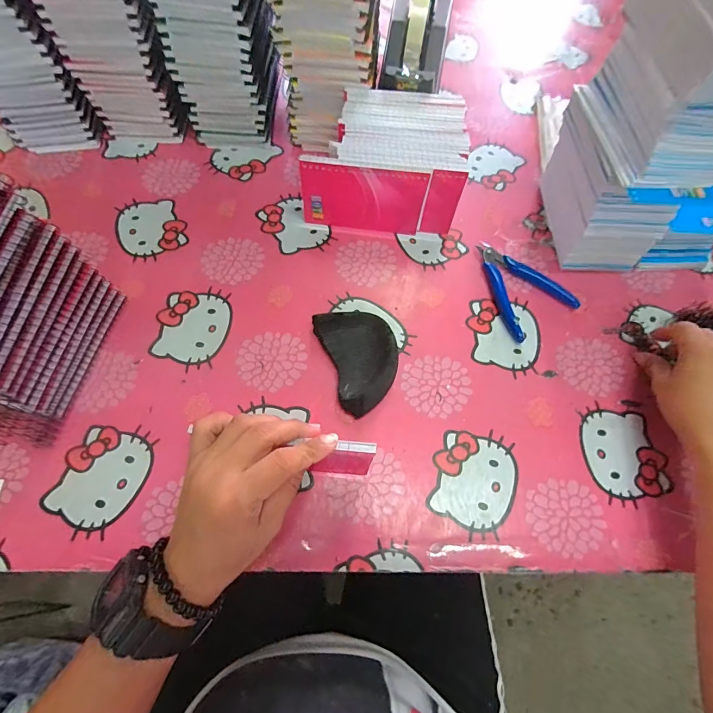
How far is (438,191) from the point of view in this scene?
0.390m

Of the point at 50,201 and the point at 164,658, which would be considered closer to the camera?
the point at 164,658

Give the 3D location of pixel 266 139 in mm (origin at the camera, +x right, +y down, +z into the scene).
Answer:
(-115, -275, 474)

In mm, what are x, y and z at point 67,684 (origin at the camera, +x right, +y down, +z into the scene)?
(-176, 200, 228)

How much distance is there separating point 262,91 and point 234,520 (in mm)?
452

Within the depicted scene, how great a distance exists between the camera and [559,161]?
0.425 metres

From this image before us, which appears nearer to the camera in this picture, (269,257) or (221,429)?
(221,429)

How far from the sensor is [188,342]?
0.370m

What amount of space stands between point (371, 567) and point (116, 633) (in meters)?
0.173

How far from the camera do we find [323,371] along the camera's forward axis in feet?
1.185

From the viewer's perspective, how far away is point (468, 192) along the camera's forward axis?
467 mm

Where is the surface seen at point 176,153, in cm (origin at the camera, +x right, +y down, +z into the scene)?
(-22.9, -25.8, 47.5)

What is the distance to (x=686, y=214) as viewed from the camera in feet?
1.288

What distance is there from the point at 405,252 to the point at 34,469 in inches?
16.12

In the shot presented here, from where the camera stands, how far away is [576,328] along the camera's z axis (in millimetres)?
393

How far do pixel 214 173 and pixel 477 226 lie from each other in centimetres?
32.9

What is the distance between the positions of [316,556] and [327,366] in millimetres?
164

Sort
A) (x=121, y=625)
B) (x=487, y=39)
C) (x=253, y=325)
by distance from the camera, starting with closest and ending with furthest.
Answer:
(x=121, y=625) → (x=253, y=325) → (x=487, y=39)

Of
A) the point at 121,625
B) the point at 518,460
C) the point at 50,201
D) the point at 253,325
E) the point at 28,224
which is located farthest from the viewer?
the point at 50,201

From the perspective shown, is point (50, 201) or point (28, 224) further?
point (50, 201)

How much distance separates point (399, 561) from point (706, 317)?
1.288ft

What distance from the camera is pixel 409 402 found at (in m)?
0.355

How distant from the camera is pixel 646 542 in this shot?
1.023 feet
